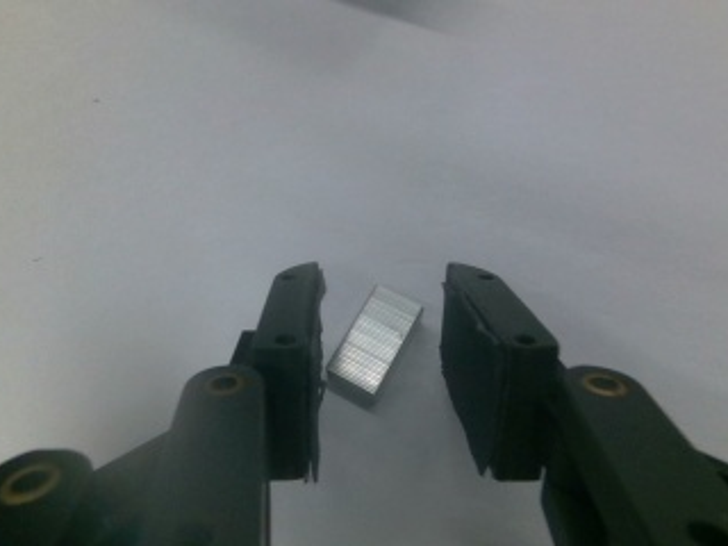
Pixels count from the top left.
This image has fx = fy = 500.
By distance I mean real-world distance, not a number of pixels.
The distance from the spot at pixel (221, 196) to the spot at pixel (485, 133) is 82 millimeters.
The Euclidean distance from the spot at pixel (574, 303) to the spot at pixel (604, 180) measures 42 millimeters.
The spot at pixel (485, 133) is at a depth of 153 millimeters.
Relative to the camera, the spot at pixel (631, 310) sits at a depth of 124 millimeters.
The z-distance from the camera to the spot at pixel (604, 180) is 144 millimeters.
